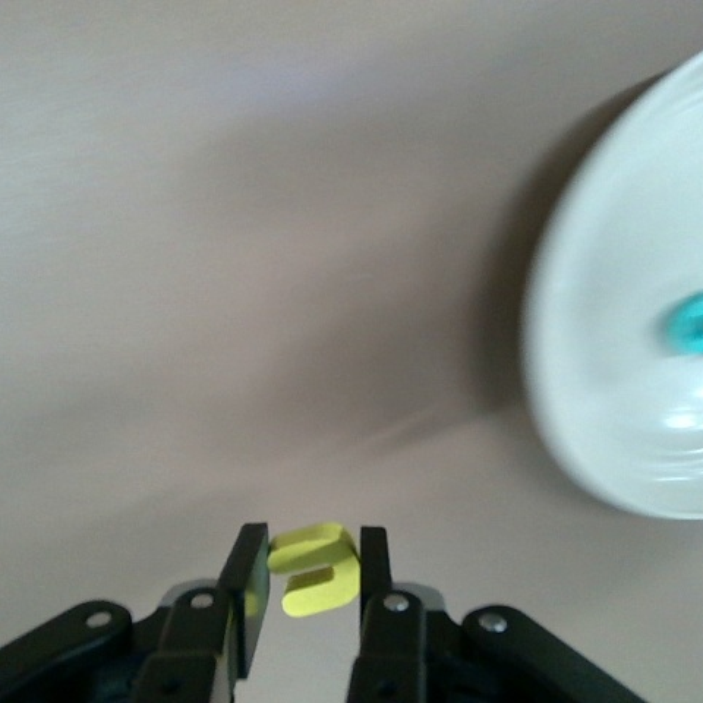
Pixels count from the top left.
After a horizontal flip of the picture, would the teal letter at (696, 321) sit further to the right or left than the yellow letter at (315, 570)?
Left
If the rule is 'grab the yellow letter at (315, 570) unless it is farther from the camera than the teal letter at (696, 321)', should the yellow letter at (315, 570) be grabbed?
Yes
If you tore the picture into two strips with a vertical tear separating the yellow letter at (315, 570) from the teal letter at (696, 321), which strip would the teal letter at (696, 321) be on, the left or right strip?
Right
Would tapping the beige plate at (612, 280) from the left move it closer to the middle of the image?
No
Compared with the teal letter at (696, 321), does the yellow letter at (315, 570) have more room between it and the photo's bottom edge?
No
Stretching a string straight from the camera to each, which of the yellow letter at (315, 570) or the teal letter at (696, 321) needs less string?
The yellow letter
